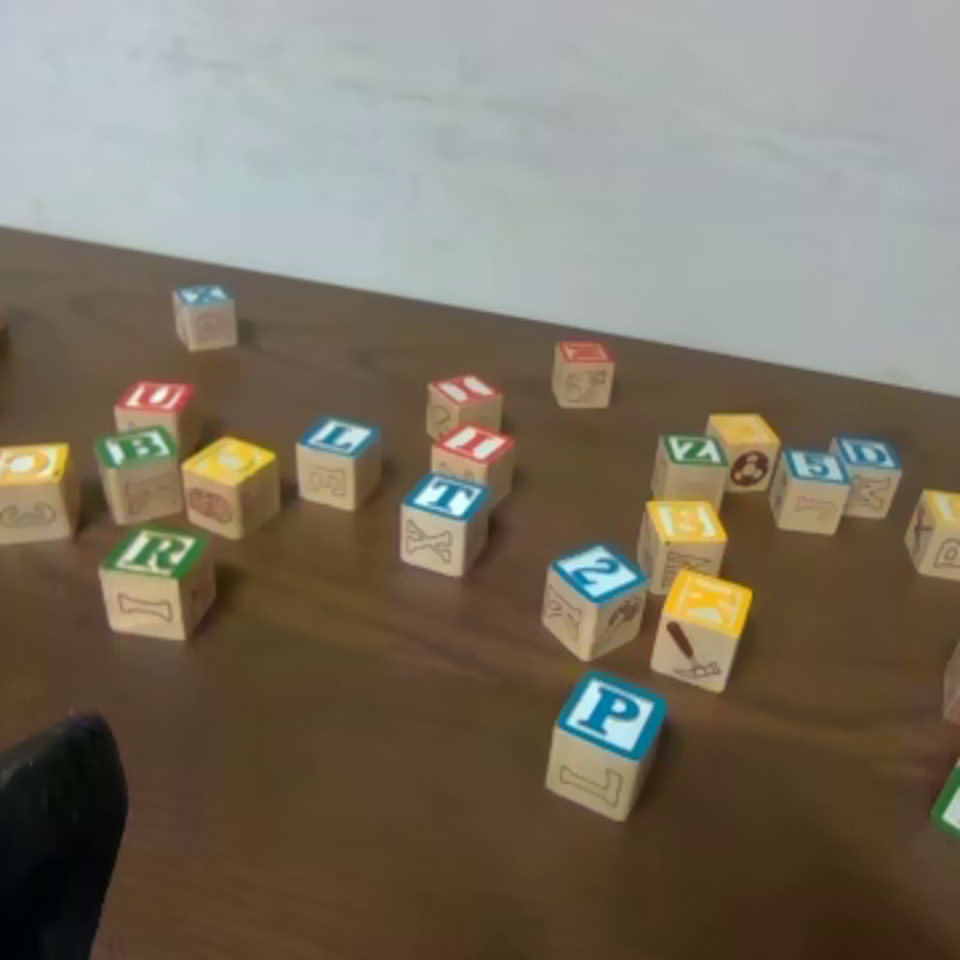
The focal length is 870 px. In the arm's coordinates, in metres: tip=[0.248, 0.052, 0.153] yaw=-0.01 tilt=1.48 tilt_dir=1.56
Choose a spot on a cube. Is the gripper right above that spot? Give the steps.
Cube: pixel (617, 710)
Where the gripper would land: below the picture
Gap right in the picture ≈ 0.030 m
Gap up in the picture ≈ 0.140 m
Picture right, in the arm's axes = (cos(yaw), sin(yaw)) = (cos(-0.01), sin(-0.01)) = (1.000, -0.010)
Picture up, in the arm's axes = (-sin(yaw), cos(yaw)) = (0.010, 1.000)
Move = gap right × picture right + gap up × picture up = 0.030 × (1.000, -0.010) + 0.140 × (0.010, 1.000) = (0.031, 0.140) m
Target = tip + move = (0.248, 0.052) + (0.031, 0.140) = (0.279, 0.192) m
Distance to move = √(0.031² + 0.140²) = 0.143 m
Lined up (within 0.02 m)? 0.143 ≥ 0.02, so no
